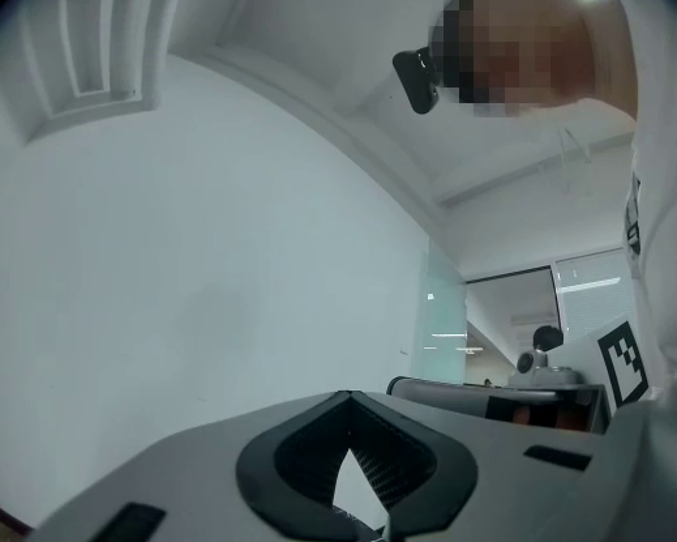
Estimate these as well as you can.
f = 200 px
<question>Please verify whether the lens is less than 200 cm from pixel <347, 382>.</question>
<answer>yes</answer>
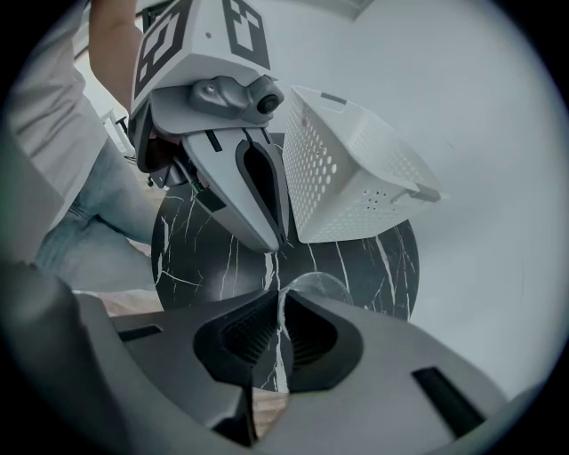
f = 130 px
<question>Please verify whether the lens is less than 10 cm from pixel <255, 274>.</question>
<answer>no</answer>
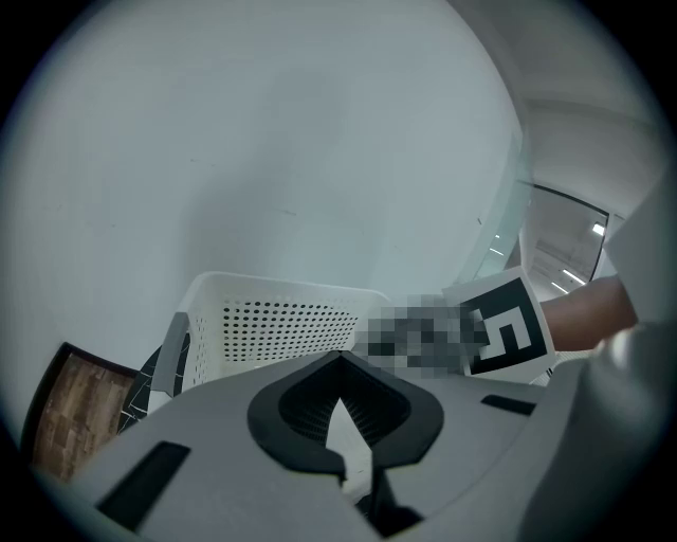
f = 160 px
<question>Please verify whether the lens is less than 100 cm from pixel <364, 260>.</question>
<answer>yes</answer>
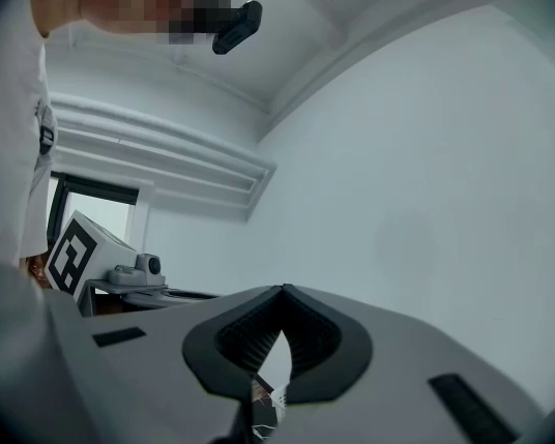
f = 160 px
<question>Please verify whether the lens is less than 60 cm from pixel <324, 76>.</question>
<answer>no</answer>
